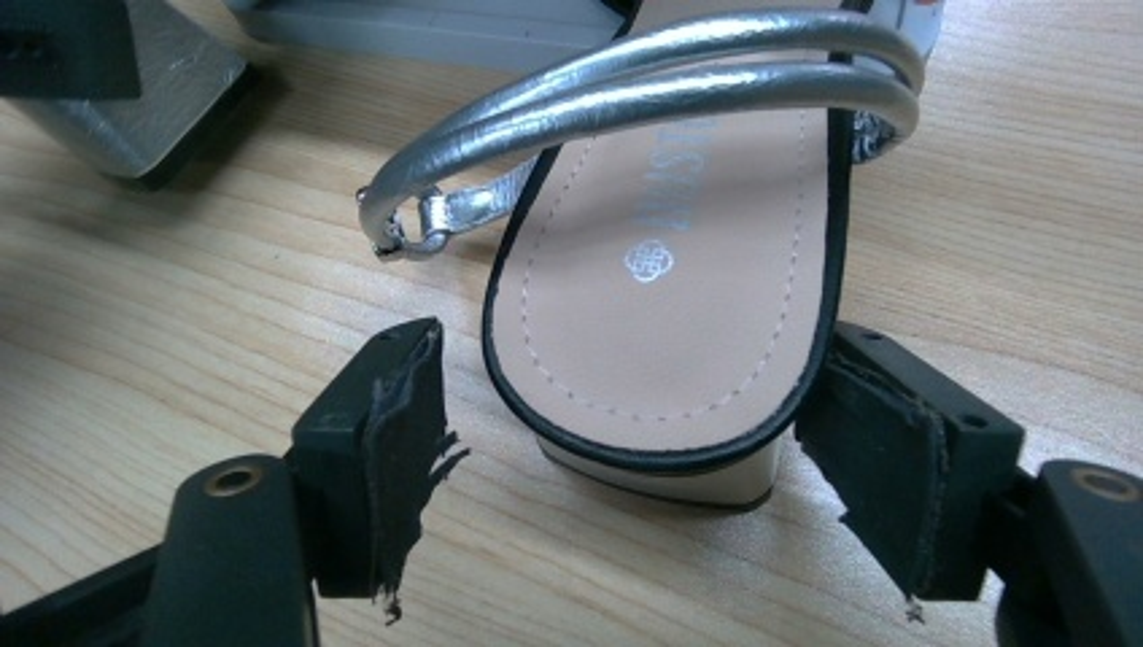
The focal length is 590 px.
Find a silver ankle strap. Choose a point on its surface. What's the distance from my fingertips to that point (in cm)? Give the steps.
Where the fingertips would meet: pixel (616, 356), depth ≈ 11.2 cm
Silver ankle strap: pixel (615, 87), depth ≈ 7.7 cm
Forward = object depth - fingertip depth = 7.7 - 11.2 = -3.5 cm
Right of the fingertips ≈ -0.3 cm
Down from the fingertips ≈ -3.8 cm
Distance = sqrt(forward^2 + right^2 + down^2) = sqrt((-3.5)^2 + (-0.3)^2 + (-3.8)^2) = 5.2 cm
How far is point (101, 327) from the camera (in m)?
0.17
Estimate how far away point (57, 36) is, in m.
0.13
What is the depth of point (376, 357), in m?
0.08
